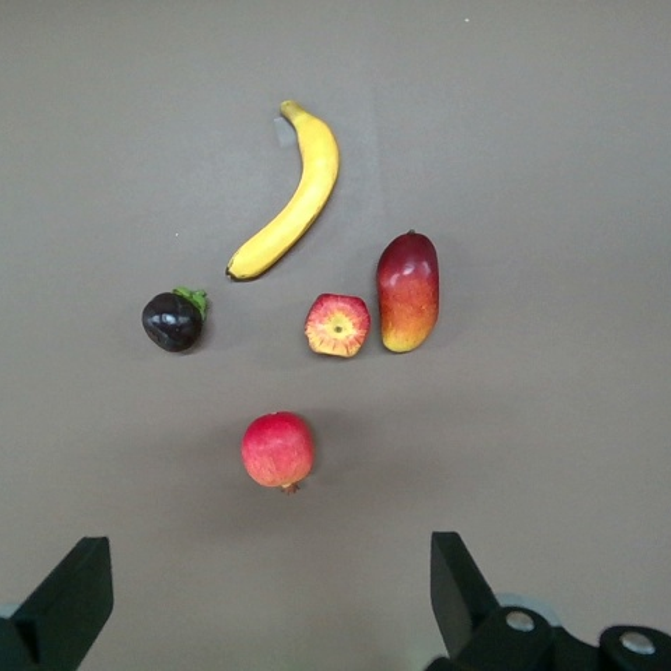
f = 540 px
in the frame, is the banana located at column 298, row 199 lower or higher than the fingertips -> The banana located at column 298, row 199 is higher in the frame.
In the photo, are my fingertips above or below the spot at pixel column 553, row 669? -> In the photo, the fingertips are above the spot at pixel column 553, row 669.
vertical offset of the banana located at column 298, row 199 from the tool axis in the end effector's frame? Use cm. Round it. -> Move the gripper 17 cm up.
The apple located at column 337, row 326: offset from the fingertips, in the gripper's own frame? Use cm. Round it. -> Move 4 cm right, 4 cm up and 37 cm forward.
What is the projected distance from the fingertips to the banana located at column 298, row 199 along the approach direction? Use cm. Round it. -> 40 cm along the approach axis.
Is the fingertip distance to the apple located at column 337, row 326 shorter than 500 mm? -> Yes
